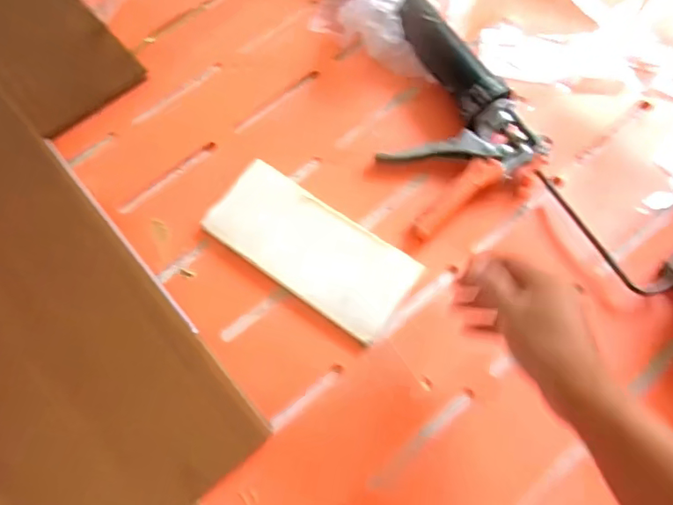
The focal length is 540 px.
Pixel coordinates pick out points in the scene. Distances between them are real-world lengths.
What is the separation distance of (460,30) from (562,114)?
0.163 meters

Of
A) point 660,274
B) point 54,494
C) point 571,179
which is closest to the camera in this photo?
point 54,494

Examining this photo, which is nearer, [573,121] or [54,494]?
[54,494]

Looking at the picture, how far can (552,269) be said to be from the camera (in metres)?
0.571

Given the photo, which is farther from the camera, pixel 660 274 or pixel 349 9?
pixel 349 9

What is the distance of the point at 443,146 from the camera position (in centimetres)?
61.3

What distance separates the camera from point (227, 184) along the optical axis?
616 millimetres

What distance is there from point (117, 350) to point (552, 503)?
0.432 m

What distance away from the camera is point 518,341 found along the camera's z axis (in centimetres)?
39.5

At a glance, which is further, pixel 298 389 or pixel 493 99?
pixel 493 99

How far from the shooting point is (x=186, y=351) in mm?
533

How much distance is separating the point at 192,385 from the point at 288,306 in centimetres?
12.5

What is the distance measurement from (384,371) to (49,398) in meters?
0.328

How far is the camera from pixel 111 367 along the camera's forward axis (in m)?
0.524

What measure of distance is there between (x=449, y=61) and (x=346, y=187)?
0.599ft

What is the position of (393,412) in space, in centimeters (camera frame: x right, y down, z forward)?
(5.5, 15.5, 52.5)

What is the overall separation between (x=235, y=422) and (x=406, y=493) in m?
0.173

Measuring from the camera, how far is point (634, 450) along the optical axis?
1.099ft

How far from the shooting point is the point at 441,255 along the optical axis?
1.897 feet

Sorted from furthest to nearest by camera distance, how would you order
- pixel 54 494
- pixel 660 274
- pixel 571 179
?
1. pixel 571 179
2. pixel 660 274
3. pixel 54 494

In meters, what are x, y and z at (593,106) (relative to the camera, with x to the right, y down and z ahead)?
(0.303, -0.173, 0.651)

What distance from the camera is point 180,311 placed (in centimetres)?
55.3

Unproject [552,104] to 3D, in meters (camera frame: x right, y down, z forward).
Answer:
(0.258, -0.178, 0.658)
